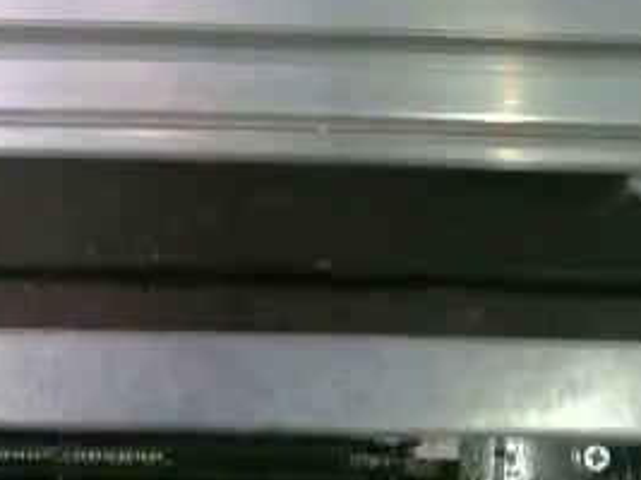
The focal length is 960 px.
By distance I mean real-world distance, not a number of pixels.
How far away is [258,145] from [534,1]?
0.079m

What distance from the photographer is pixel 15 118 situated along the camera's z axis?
24.1 centimetres

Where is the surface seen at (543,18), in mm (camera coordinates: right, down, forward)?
(55, -55, 263)

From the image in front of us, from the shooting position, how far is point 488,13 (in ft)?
0.855

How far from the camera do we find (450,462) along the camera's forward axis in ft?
0.692

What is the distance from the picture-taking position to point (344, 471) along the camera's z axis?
20.9cm

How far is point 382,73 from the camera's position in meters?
0.256

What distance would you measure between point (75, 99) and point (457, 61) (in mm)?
98

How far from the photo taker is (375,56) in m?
0.256

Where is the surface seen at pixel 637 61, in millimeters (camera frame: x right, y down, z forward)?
(80, -44, 267)

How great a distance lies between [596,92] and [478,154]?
0.035 metres

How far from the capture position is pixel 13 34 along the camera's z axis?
0.241 m

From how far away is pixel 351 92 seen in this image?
254mm

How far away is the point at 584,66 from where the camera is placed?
0.265 metres

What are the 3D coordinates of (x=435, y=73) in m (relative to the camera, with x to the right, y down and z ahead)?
(0.028, -0.042, 0.258)
